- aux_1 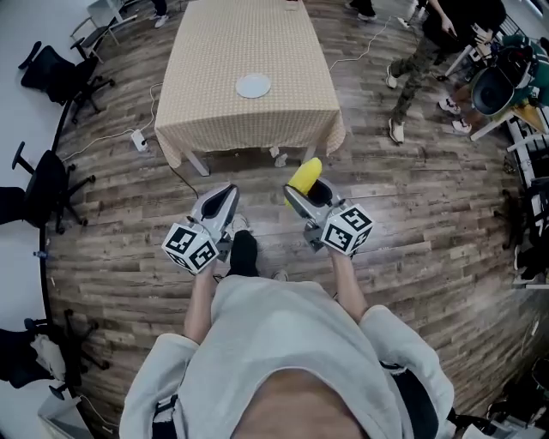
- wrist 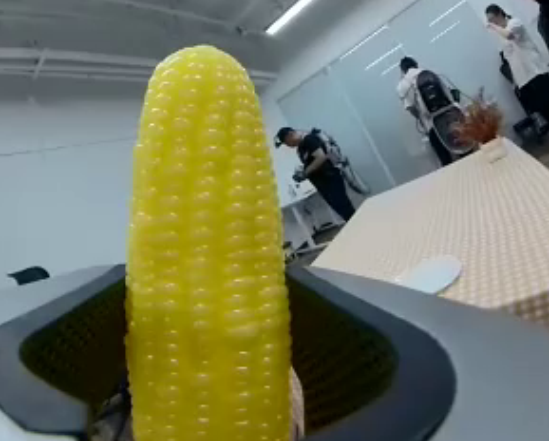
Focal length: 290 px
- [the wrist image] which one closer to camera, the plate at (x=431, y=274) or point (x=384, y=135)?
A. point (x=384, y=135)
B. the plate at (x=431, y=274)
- B
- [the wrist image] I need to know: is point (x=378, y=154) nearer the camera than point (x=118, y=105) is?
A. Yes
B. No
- B
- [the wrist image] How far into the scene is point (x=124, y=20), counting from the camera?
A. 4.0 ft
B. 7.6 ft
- B
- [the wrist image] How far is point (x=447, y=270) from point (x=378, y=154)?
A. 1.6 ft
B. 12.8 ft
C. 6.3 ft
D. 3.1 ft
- B
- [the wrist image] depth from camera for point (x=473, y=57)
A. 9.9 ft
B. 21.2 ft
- A
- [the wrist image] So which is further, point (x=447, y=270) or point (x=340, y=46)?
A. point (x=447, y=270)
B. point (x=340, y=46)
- B
